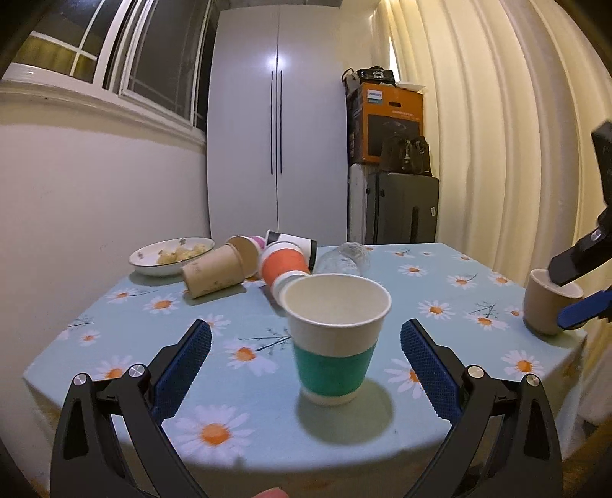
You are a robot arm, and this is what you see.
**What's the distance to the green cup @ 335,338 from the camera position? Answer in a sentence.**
Along the camera's viewing axis, the green cup @ 335,338 is 12.9cm out.

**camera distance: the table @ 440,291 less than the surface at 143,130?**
yes

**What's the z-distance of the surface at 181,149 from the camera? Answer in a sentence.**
The depth of the surface at 181,149 is 113.7cm.

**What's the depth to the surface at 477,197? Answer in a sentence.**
Seen from the camera, the surface at 477,197 lies at a depth of 92.5cm.

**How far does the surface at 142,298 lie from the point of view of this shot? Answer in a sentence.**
The camera is separated from the surface at 142,298 by 31.8cm.

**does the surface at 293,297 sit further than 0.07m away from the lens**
yes

